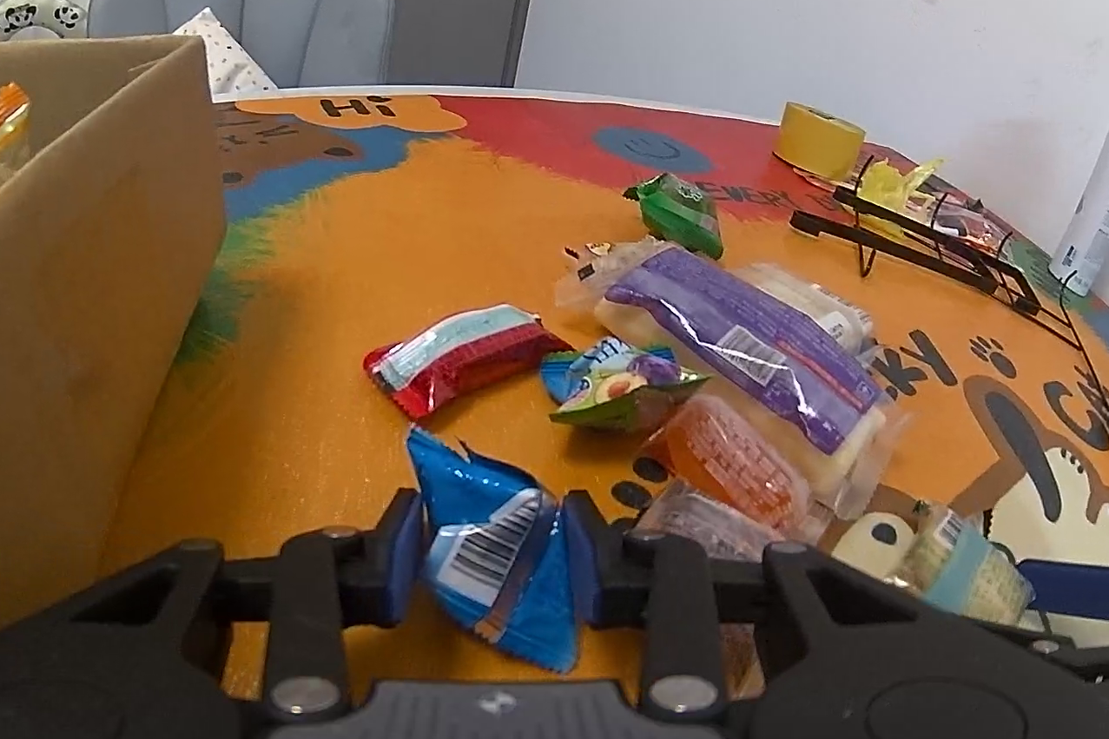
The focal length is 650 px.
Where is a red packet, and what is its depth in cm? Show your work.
Position in the image: (458, 359)
Endpoints: (448, 317), (481, 389)
Size in the image = √((481 − 448)² + (389 − 317)²) = 79 px
Actual size ≈ 2.7 cm
Distance from the camera = focal length × actual size / size in the image = 650 × 2.7 / 79 = 22.2 cm
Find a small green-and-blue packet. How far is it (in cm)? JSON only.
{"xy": [615, 385], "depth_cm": 19.3}
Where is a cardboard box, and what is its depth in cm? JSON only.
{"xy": [7, 293], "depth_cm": 8.9}
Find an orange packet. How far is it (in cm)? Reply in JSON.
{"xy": [732, 458], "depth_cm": 18.4}
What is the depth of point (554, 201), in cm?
36.0
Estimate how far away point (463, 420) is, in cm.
21.0
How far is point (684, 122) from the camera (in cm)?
56.2
